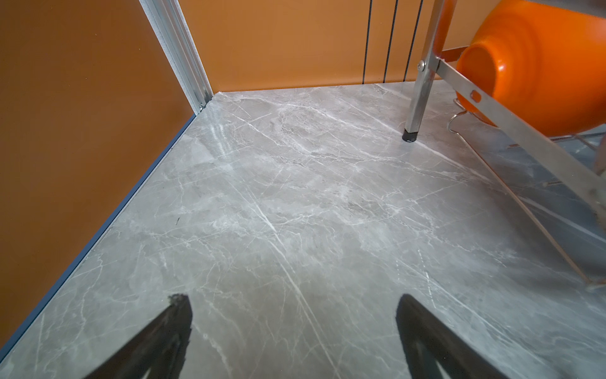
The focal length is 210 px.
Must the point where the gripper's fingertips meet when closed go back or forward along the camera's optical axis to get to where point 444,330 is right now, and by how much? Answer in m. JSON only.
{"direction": "back", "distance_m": 0.022}

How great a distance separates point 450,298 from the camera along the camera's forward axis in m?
0.150

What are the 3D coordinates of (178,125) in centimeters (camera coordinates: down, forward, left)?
(-11.0, 41.4, 22.7)

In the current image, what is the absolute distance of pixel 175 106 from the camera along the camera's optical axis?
0.408 meters

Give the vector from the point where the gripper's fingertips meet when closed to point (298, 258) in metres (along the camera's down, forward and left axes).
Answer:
(0.008, 0.090, -0.004)

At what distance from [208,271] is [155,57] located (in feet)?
1.207

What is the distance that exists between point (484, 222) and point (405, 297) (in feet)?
0.484

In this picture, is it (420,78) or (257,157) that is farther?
(257,157)

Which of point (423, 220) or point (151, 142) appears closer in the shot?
point (423, 220)

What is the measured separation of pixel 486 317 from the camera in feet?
0.462

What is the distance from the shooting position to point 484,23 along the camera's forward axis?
0.158 m

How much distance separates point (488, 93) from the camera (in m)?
0.155

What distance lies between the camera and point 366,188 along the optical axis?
0.224 meters

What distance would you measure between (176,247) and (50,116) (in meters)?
0.201

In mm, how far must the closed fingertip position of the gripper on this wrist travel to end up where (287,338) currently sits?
73

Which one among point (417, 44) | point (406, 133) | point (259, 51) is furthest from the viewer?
point (259, 51)

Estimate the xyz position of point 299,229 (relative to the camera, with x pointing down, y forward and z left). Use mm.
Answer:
(39, 203, -4)

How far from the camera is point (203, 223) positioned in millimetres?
222

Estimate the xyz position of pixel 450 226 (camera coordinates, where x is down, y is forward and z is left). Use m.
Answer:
(0.033, 0.185, -0.135)

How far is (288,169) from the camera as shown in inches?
10.20

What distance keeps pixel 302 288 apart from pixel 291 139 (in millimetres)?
187

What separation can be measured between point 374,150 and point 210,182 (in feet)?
0.673

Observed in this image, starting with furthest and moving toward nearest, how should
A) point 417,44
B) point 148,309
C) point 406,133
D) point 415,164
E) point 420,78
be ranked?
point 417,44
point 406,133
point 415,164
point 420,78
point 148,309

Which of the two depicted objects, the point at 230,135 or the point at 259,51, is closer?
the point at 230,135

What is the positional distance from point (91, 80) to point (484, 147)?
19.04 inches

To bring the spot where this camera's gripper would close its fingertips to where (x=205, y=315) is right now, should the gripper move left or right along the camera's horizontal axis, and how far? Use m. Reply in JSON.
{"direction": "left", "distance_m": 0.069}

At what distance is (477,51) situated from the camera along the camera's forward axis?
15.6 cm
